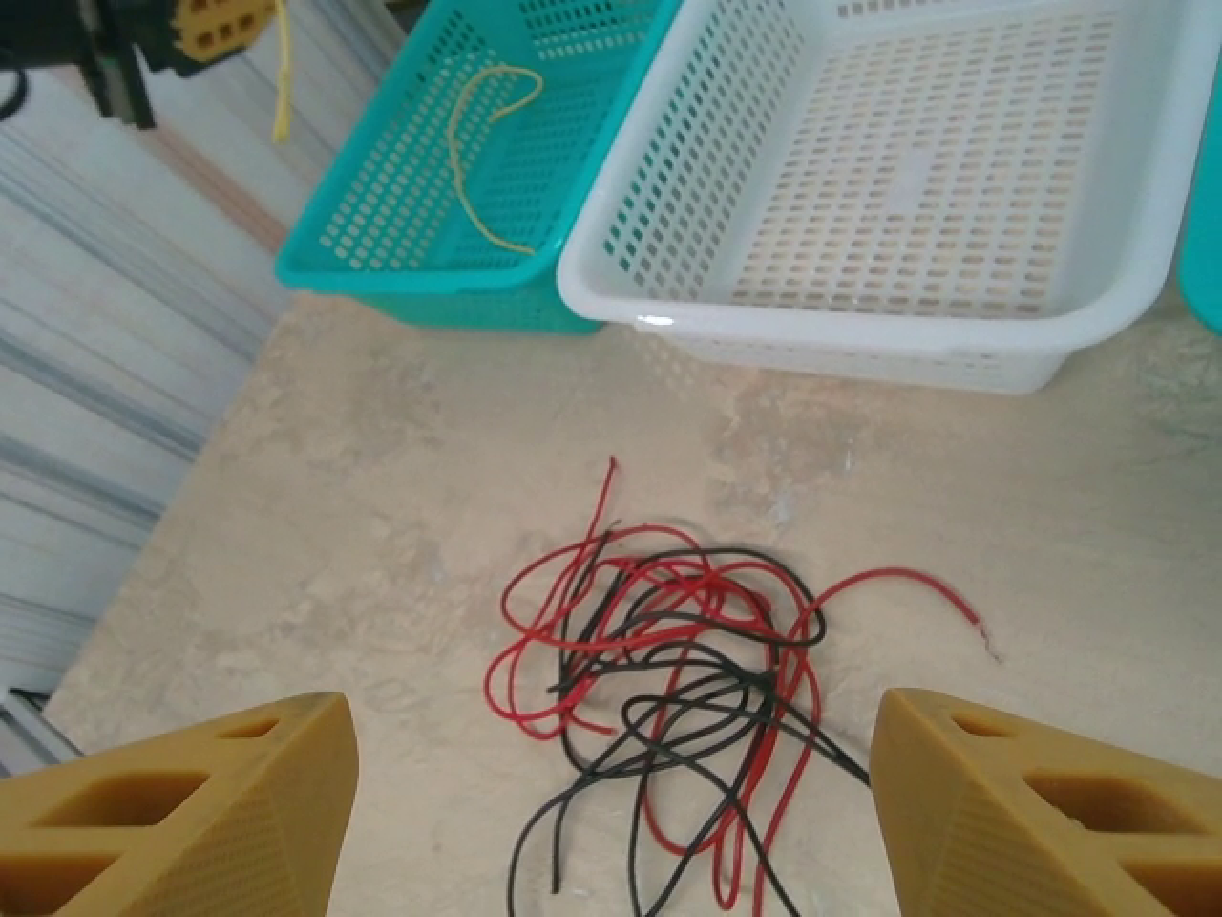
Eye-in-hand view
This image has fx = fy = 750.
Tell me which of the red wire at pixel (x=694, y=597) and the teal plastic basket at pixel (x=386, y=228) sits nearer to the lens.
the red wire
